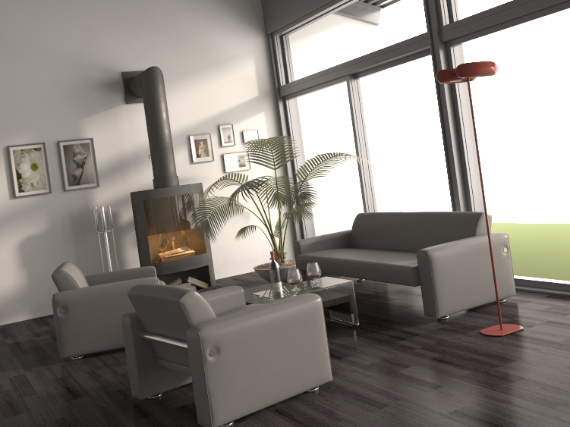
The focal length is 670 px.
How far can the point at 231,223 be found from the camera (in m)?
8.62

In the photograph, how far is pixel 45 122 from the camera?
7566 millimetres

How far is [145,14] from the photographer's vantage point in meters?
8.09

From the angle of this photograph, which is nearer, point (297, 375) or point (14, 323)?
point (297, 375)

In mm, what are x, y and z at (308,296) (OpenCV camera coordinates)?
(134, 468, 3862)

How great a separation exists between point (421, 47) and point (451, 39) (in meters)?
0.36

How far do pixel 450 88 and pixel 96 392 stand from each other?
155 inches

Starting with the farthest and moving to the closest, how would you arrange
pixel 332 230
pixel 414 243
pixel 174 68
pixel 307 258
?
pixel 332 230 > pixel 174 68 > pixel 307 258 > pixel 414 243

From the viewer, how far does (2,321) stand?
7368 mm

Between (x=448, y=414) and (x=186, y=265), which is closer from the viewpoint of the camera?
(x=448, y=414)

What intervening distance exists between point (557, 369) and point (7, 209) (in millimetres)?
5894

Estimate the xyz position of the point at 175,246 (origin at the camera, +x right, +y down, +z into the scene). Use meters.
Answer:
(-1.28, 0.39, 7.93)

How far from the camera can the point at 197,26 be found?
8.41 metres

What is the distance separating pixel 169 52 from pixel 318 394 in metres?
5.57

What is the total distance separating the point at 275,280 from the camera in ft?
17.9

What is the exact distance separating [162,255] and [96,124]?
1745 mm

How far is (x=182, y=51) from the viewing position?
8315mm

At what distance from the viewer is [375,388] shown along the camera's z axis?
379 cm

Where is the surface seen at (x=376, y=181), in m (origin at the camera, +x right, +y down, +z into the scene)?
(1.31, -0.46, 9.68)

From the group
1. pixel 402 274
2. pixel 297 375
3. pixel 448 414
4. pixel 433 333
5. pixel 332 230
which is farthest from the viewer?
pixel 332 230

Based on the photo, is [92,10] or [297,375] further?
[92,10]

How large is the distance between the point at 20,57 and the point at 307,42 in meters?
3.75

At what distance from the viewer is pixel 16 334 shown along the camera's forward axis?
22.2 ft
